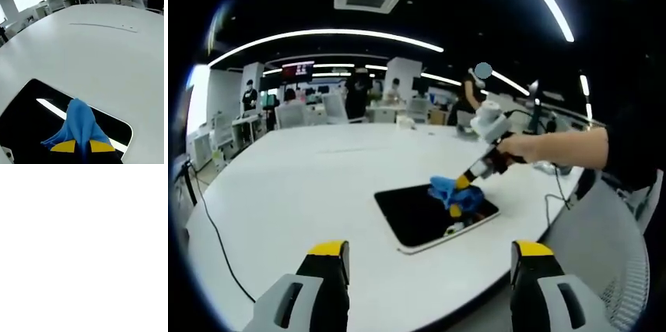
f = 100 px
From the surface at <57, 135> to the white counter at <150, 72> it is 0.20 m.
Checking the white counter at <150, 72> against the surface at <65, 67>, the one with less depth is the white counter at <150, 72>.
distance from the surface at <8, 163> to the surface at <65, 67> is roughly 0.23 m
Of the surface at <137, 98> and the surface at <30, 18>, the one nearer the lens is the surface at <137, 98>.
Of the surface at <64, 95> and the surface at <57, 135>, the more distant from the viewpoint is the surface at <64, 95>.
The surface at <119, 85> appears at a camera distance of 0.17 m.
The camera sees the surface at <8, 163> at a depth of 0.10 m.
